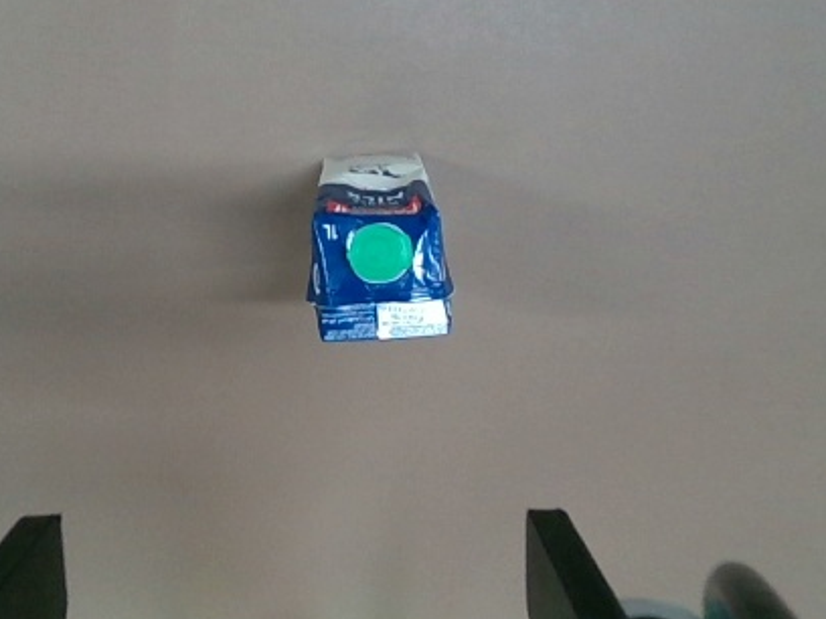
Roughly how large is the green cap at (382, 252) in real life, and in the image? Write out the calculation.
Physical span: about 3.4 cm
Opposite edges: (347, 252), (411, 252)
Span in the image = 411 - 347 = 64 px
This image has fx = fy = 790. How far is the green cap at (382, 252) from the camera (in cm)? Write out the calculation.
Distance from the camera = focal length * physical span / span in the image = 790 * 3.4 / 64 = 42.0 cm
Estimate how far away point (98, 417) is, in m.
0.653
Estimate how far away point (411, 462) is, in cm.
66.5
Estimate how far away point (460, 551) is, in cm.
68.3
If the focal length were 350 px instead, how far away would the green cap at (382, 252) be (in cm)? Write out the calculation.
Distance from the camera = focal length * physical span / span in the image = 350 * 3.4 / 64 = 18.6 cm
